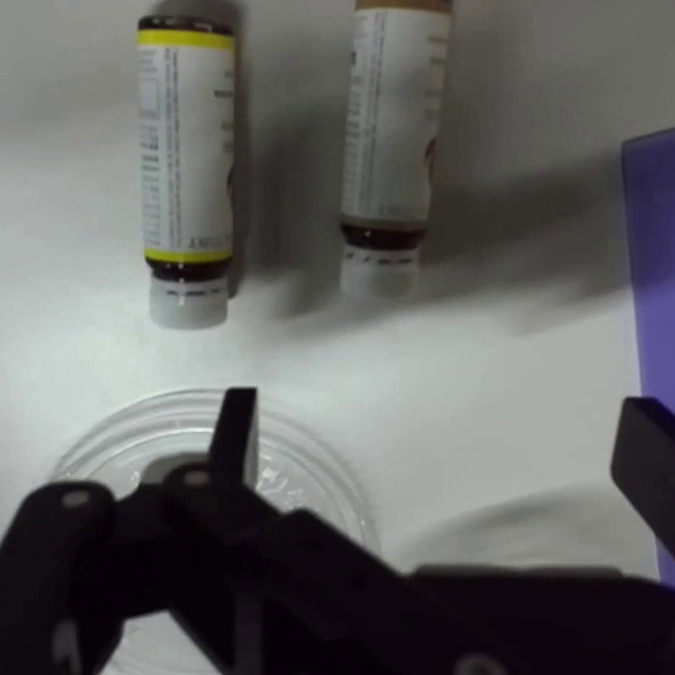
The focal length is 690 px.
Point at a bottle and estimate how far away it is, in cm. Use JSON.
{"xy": [185, 45], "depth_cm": 16.4}
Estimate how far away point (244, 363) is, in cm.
21.3
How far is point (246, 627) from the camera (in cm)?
9.8
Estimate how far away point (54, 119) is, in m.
0.187
